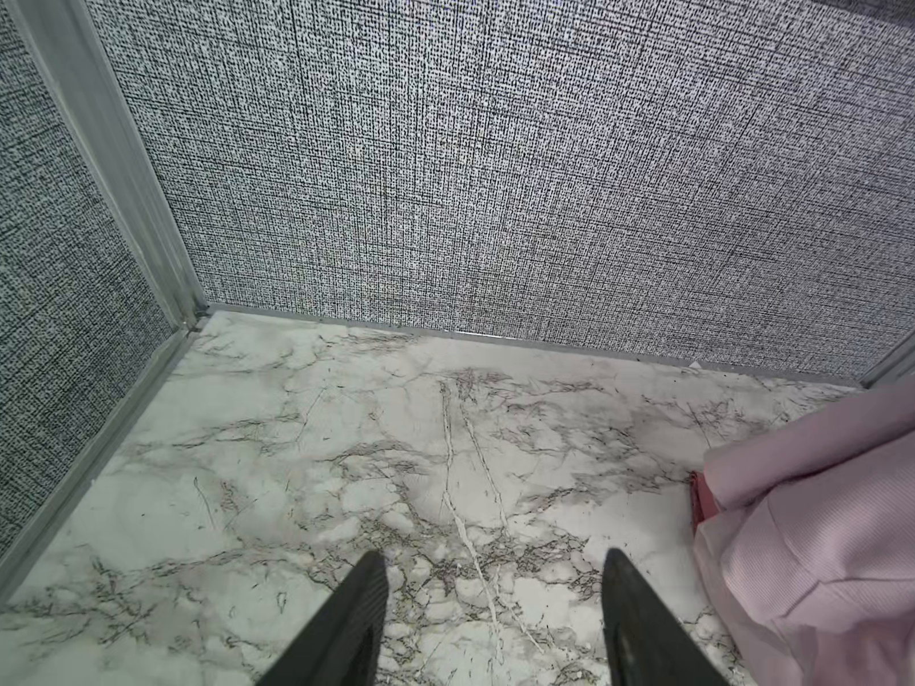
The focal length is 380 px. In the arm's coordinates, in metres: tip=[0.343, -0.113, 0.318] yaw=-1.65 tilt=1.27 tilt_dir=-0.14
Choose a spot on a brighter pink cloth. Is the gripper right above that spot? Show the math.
Brighter pink cloth: pixel (892, 613)
Where the gripper would land: below the image
Offset right in the image: about 0.315 m
Offset up in the image: about 0.038 m
Image right, in the arm's axes = (cos(yaw), sin(yaw)) = (cos(-1.65), sin(-1.65)) = (-0.079, -0.997)
Image up, in the arm's axes = (-sin(yaw), cos(yaw)) = (0.997, -0.079)
Move = offset right * image right + offset up * image up = 0.315 * (-0.079, -0.997) + 0.038 * (0.997, -0.079) = (0.013, -0.317) m
New position = tip + move = (0.343, -0.113) + (0.013, -0.317) = (0.356, -0.430) m
Distance to move = sqrt(0.013^2 + (-0.317)^2) = 0.317 m
Lined up (within 0.02 m)? 0.317 >= 0.02, so no
